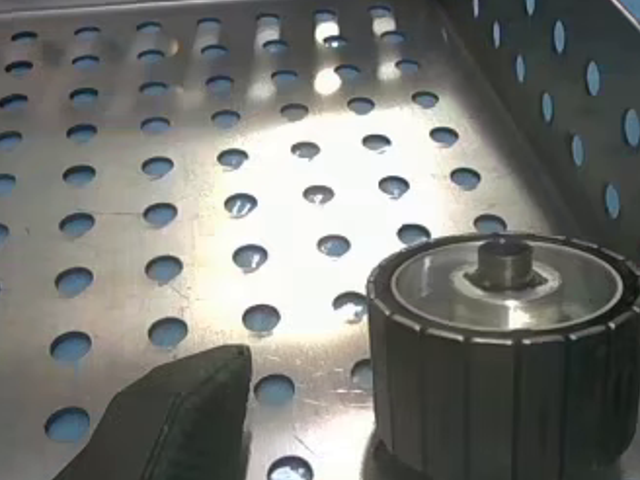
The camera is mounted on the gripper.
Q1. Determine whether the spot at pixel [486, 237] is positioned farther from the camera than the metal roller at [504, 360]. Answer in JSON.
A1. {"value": true}

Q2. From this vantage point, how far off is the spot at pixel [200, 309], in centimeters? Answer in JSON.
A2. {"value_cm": 13.1}

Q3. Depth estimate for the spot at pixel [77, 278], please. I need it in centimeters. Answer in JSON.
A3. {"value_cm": 14.0}

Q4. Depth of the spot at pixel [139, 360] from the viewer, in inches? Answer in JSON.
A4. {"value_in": 4.9}

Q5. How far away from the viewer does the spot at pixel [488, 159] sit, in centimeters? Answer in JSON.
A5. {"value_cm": 16.0}

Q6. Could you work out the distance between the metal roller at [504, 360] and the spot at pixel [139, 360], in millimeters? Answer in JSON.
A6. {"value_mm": 62}

